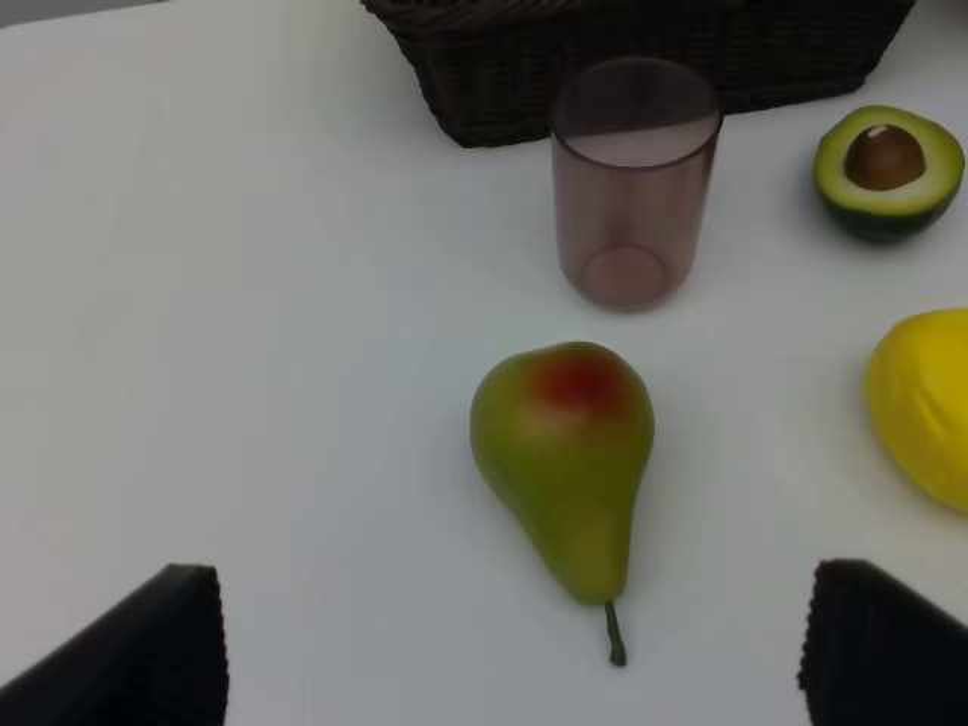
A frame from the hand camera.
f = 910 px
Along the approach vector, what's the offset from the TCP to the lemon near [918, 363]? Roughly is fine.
The gripper's remaining advance to be level with the lemon near [918, 363] is 22 centimetres.
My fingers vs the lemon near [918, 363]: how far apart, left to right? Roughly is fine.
Centering the tool tip on the lemon near [918, 363] calls for a sideways translation of 16 centimetres right.
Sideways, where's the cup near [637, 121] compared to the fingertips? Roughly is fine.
Centering the tool tip on the cup near [637, 121] calls for a sideways translation of 6 centimetres right.
